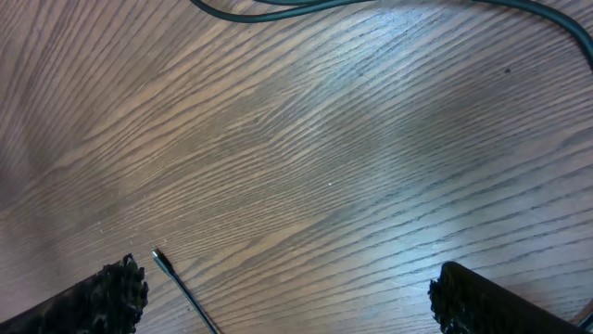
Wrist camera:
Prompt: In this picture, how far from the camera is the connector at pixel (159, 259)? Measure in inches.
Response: Approximately 12.6 inches

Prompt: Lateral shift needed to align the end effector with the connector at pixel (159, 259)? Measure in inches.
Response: 5.7 inches left

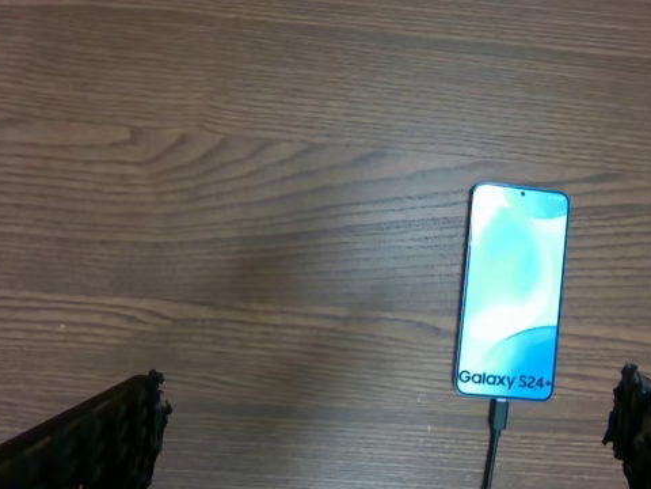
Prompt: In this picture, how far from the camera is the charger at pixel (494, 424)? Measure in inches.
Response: Approximately 12.8 inches

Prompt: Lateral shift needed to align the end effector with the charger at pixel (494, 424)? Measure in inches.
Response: 3.5 inches right

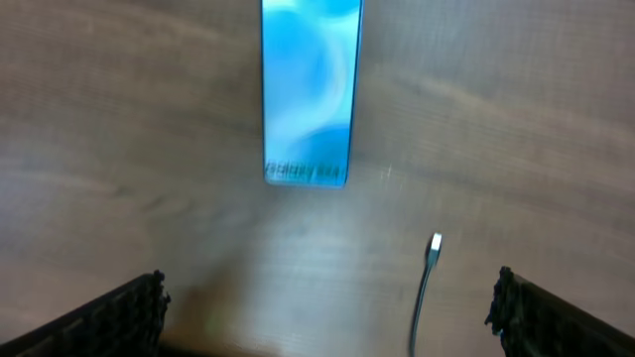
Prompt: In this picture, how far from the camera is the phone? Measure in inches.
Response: Approximately 10.1 inches

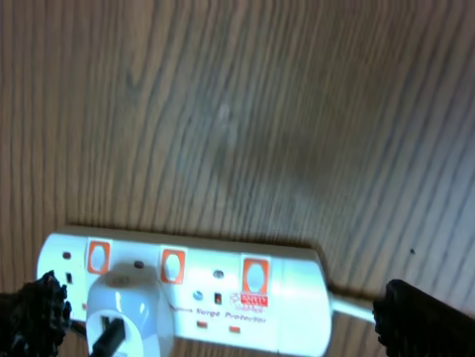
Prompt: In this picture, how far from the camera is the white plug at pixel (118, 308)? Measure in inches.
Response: Approximately 7.1 inches

